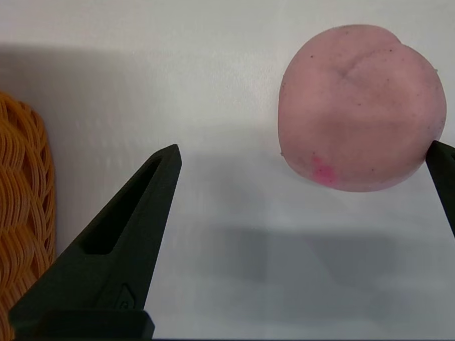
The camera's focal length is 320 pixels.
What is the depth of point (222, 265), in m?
0.186
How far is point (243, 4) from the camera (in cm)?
17.5
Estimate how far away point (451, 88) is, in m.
0.174
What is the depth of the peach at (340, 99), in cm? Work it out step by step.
Physical span ≈ 6.8 cm
Endpoints: (288, 65), (425, 157)
Span in the image = sqrt((425 - 288)^2 + (157 - 65)^2) = 165 px
Distance = focal length * physical span / span in the image = 320 * 6.8 / 165 = 13.2 cm
